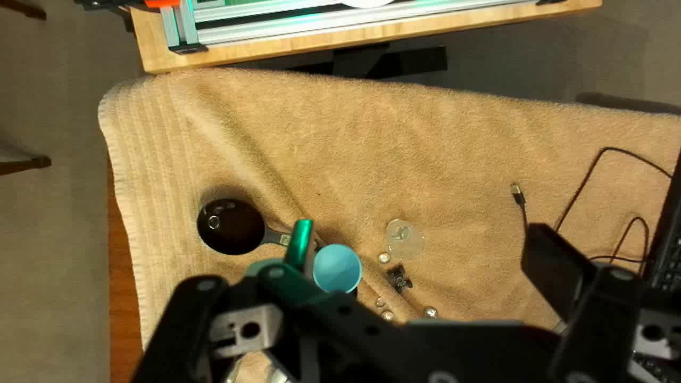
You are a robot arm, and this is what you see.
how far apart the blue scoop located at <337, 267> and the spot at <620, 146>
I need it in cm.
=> 46.2
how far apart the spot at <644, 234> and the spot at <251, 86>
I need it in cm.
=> 64.0
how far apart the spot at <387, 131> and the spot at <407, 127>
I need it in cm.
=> 3.1
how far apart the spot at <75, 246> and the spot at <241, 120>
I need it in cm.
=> 115.0
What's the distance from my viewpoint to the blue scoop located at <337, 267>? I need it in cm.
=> 55.7
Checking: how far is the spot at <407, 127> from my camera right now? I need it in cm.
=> 56.6
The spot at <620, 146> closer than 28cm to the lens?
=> No.
